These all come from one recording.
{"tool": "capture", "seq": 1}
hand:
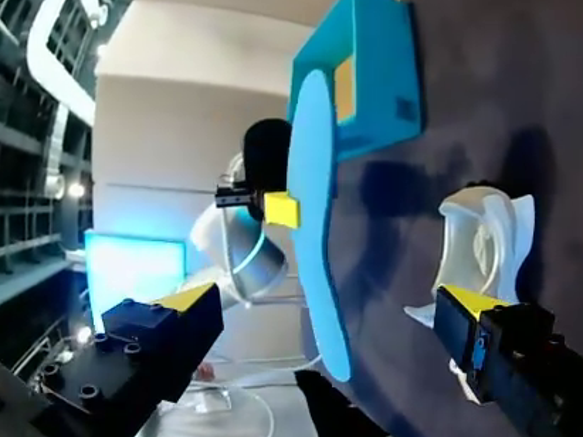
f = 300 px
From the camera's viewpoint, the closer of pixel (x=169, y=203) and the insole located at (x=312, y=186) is the insole located at (x=312, y=186).
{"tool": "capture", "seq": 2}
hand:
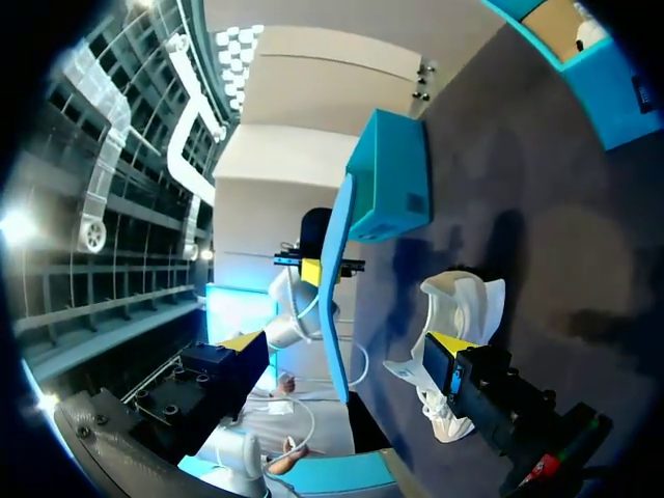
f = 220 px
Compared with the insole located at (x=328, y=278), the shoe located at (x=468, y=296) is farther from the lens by 0.047 m.
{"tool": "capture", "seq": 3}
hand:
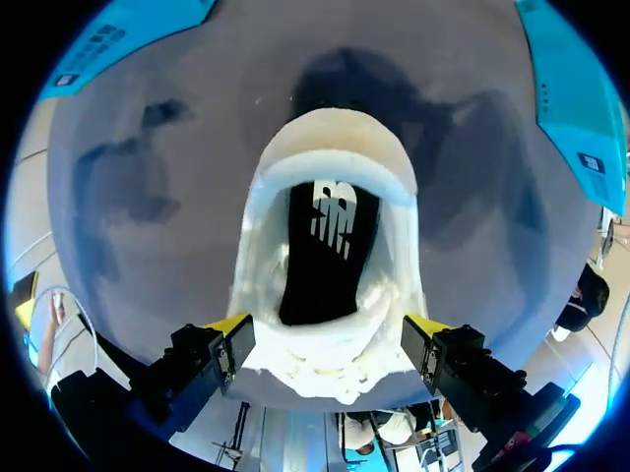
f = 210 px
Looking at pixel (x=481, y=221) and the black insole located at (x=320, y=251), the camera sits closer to the black insole located at (x=320, y=251).
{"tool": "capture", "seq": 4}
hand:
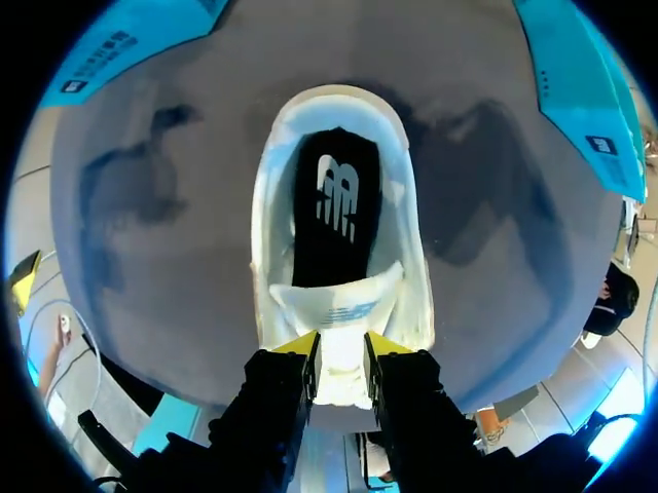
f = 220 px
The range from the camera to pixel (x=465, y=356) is 0.277 m.
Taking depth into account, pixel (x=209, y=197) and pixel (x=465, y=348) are 0.382 m apart.
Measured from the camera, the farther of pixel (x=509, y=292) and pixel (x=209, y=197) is pixel (x=509, y=292).
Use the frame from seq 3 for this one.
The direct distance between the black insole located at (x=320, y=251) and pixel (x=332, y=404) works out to 0.393 m.
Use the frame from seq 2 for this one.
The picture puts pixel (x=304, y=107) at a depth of 1.802 m.
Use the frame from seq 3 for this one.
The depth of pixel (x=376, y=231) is 0.132 m.
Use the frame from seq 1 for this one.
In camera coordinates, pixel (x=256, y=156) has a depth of 0.324 m.
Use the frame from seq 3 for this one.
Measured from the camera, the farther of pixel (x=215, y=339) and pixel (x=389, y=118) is pixel (x=389, y=118).
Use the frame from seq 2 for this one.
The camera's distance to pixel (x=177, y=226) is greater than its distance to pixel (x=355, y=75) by 2.892 m.
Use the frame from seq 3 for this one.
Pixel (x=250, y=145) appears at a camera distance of 0.149 m.
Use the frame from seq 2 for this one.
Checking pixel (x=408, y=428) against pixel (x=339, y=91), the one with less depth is pixel (x=408, y=428).
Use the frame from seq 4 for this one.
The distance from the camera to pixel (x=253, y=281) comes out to 0.206 m.
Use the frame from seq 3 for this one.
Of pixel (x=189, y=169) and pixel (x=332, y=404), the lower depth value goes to pixel (x=189, y=169).
